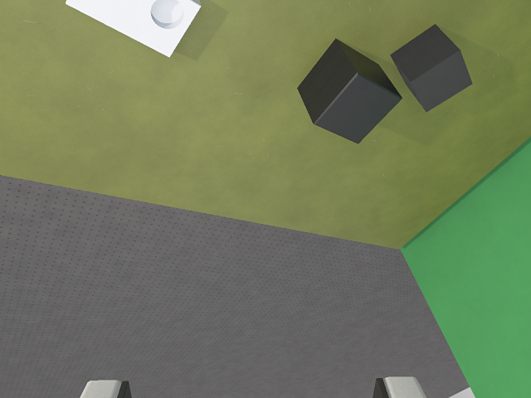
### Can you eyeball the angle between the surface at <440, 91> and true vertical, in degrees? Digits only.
90

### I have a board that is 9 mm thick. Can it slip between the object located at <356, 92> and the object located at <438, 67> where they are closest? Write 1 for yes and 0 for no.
1

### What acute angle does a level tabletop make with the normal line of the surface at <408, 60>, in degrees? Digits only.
0

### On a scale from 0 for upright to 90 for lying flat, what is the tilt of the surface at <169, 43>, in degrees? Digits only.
90

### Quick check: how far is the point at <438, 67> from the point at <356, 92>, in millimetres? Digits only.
75

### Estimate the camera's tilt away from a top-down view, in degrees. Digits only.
50

